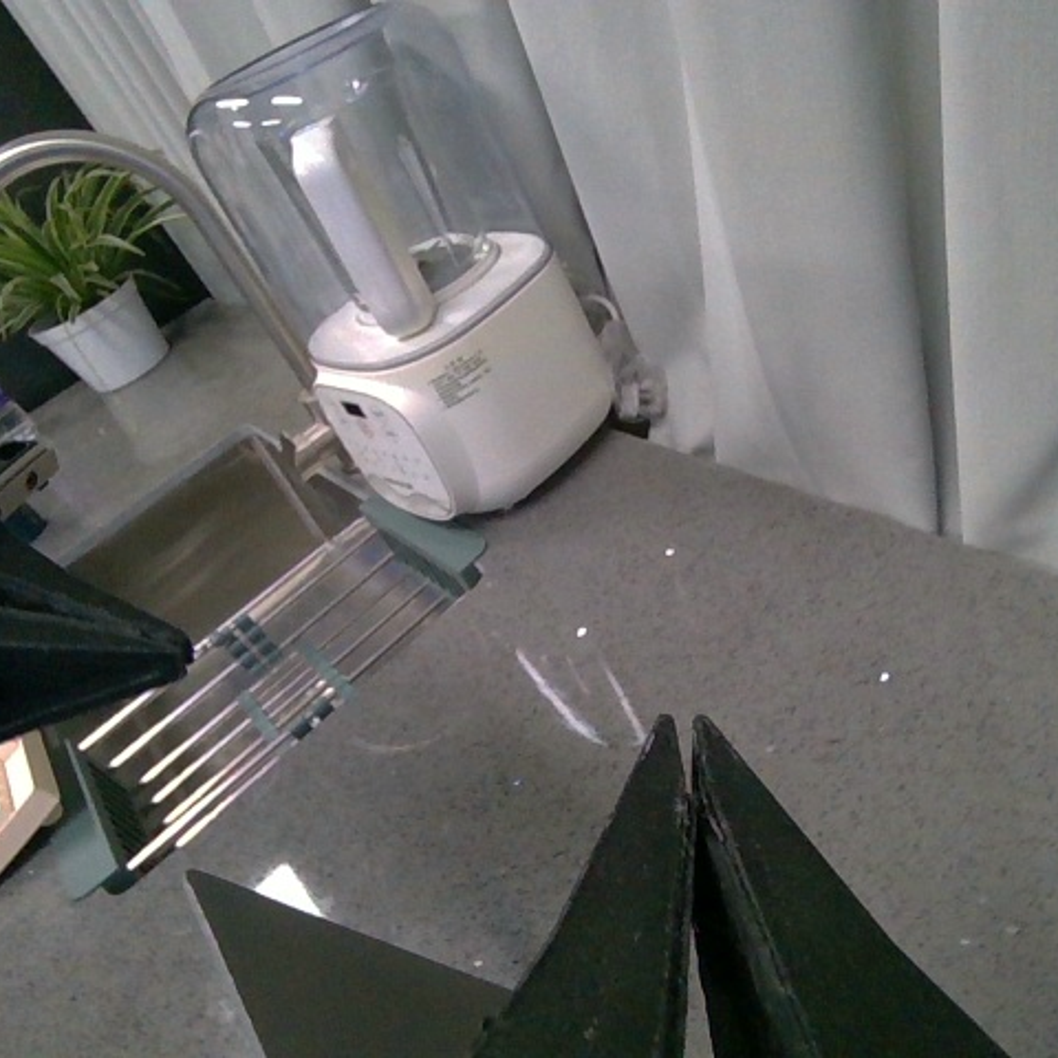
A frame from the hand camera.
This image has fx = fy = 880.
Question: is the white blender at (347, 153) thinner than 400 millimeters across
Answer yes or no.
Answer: Yes.

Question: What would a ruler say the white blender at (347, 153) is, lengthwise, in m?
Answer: Roughly 0.354 meters.

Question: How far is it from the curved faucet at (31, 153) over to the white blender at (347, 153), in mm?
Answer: Approximately 290 millimeters.

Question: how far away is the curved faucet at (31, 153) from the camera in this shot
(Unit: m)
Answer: It's roughly 0.674 meters from the lens.

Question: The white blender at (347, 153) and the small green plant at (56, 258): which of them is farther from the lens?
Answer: The small green plant lies farther out.

